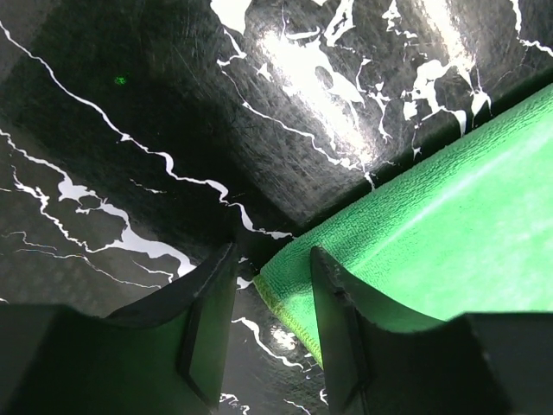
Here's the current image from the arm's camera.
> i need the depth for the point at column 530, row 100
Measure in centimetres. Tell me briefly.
Depth: 14.7 centimetres.
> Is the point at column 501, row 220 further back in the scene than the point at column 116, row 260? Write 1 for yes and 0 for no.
1
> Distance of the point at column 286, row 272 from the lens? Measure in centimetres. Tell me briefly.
15.1 centimetres, roughly.
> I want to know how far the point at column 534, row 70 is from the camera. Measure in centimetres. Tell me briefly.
14.6 centimetres.
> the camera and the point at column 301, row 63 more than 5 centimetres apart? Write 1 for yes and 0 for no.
1
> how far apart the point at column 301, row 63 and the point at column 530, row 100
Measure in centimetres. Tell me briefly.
Estimated: 10.6 centimetres.
